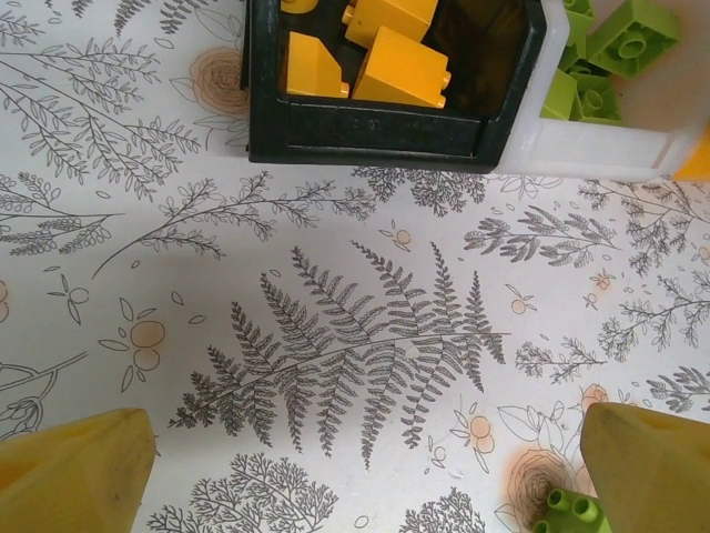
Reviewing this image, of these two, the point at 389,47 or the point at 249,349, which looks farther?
the point at 389,47

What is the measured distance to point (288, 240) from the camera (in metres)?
0.203

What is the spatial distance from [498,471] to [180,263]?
175 millimetres

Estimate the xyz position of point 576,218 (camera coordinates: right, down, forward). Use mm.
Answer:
(132, -30, 262)

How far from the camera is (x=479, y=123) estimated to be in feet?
0.654

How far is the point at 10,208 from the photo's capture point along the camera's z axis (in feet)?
0.562

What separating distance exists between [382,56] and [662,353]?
232 mm

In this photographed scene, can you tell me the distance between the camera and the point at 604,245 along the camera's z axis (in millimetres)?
262

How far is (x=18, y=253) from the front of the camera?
0.168 meters

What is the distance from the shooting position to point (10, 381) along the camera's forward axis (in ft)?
0.513

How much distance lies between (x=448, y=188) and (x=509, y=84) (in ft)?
0.208

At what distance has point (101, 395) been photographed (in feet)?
0.538

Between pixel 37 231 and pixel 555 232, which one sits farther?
pixel 555 232

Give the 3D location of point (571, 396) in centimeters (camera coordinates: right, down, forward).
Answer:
(11.3, 6.9, 22.7)

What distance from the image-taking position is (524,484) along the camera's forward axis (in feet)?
0.674

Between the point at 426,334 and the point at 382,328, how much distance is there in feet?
0.076

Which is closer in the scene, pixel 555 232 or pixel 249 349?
pixel 249 349
